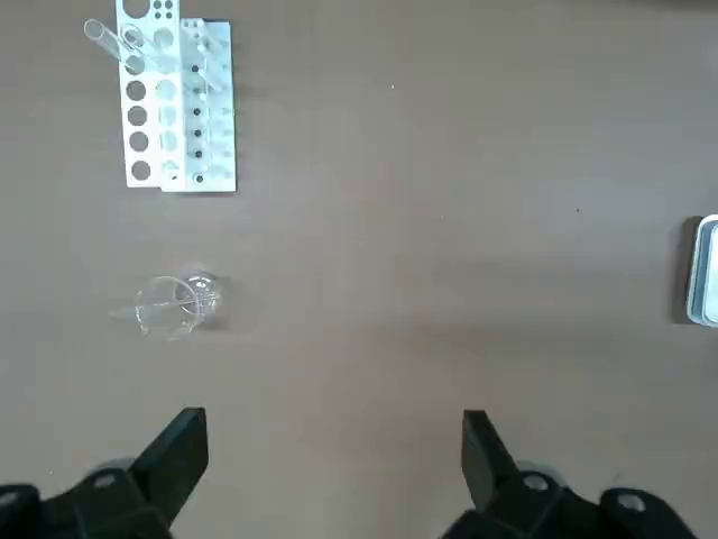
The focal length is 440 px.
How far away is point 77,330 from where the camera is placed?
0.620 meters

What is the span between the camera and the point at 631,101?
0.580 meters

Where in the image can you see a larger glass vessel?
(174, 303)

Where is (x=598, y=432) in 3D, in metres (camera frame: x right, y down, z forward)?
(0.347, 0.230, 0.631)

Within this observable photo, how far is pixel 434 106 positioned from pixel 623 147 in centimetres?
26.3

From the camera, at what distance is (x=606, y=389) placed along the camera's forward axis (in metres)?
0.624

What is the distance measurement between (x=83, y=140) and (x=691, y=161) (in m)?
0.832

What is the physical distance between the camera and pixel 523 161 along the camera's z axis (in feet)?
1.935

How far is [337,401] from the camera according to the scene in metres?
0.628

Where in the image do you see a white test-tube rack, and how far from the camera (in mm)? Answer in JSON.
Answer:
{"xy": [178, 104], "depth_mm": 489}

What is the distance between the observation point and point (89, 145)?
1.941ft

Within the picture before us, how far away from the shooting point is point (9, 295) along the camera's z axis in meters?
0.615

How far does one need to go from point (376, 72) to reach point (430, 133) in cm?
10.8

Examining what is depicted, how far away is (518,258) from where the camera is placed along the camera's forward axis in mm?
604

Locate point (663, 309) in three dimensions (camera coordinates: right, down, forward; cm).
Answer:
(42.9, 4.8, 61.1)

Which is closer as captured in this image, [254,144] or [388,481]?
[254,144]

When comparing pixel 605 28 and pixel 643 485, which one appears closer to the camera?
pixel 605 28

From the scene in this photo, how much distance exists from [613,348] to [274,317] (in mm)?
485
